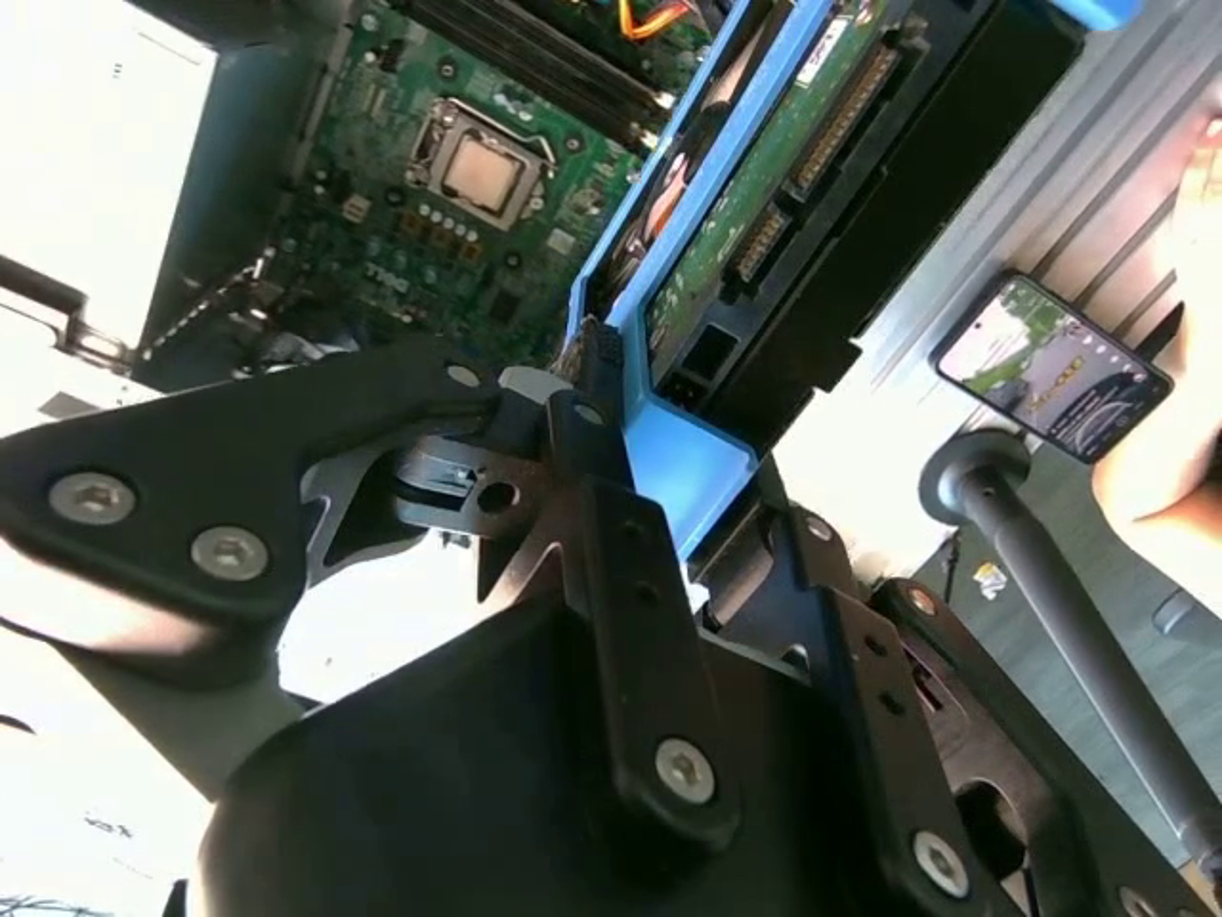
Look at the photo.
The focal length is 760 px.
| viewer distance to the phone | 50cm |
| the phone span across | 8cm |
